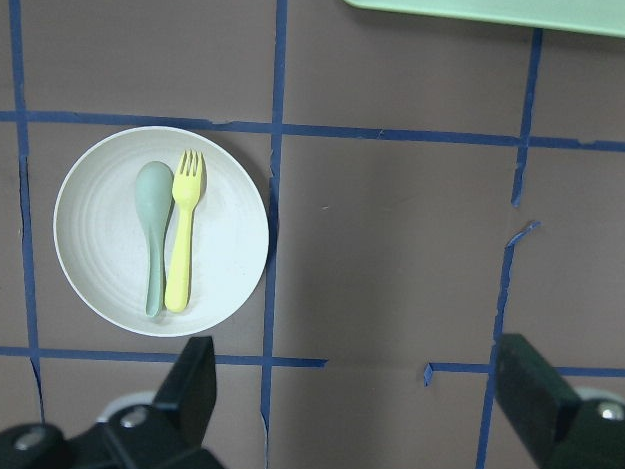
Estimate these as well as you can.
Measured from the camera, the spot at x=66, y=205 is 44.8 cm away.
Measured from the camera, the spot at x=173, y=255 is 45.6 cm away.
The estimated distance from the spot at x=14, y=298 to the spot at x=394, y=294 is 38.3 cm.
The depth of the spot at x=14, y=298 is 47.4 cm.
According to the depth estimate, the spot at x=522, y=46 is 43.3 cm from the camera.
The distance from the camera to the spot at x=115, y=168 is 44.8 cm.
